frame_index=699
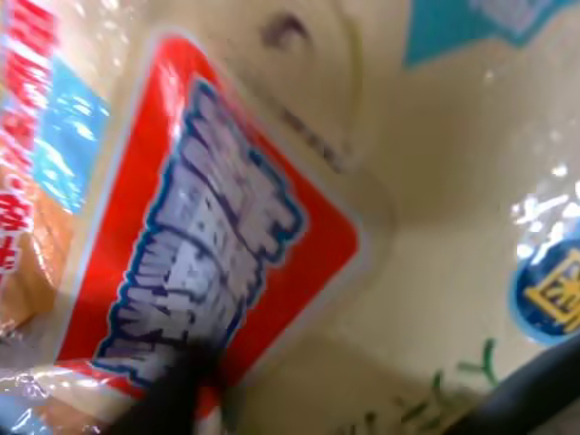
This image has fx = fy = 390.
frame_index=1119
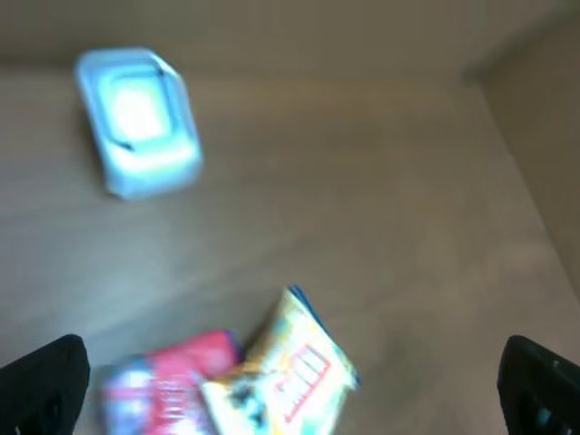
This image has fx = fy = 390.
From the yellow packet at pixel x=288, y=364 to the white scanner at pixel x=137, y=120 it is 28.7 cm.
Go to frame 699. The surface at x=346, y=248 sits 6.9 cm from the camera.
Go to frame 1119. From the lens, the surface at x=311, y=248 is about 53.3 cm away.
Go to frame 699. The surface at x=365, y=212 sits 6.8 cm from the camera.
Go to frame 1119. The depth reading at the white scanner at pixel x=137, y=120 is 38.4 cm.
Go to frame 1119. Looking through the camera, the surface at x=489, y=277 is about 70.3 cm away.
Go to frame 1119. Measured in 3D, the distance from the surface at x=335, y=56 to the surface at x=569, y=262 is 66.1 cm.
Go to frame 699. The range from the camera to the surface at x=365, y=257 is 6.8 cm.
